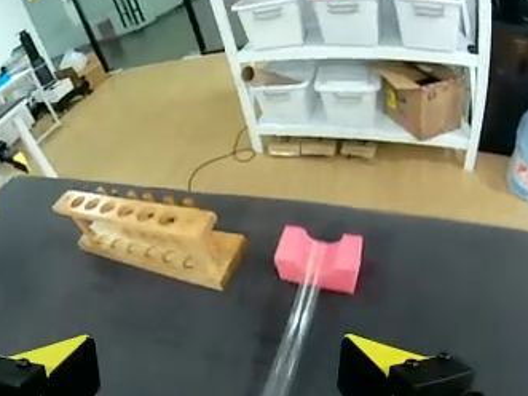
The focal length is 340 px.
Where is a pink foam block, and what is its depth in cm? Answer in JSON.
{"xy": [340, 257], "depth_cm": 30.2}
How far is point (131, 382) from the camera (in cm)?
30.5
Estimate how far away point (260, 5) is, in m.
1.186
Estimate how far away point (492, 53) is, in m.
0.995
